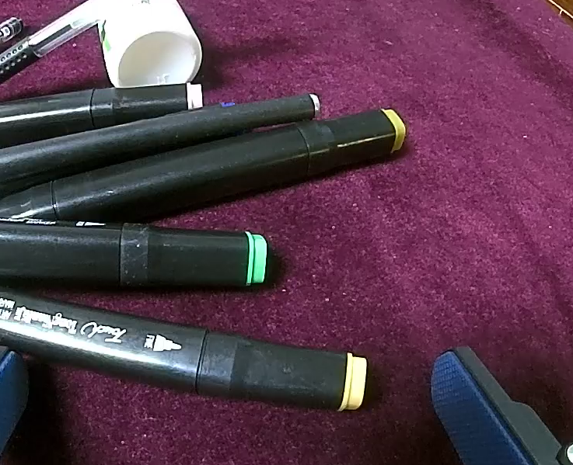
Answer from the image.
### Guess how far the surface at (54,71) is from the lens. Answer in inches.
6.7 in.

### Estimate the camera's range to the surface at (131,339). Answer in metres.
0.099 m.

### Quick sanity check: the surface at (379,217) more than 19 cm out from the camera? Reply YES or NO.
NO.

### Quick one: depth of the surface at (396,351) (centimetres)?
12.1 cm.

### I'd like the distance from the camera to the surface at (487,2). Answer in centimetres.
22.3 cm.

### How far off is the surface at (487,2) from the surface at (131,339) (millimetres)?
242 mm.

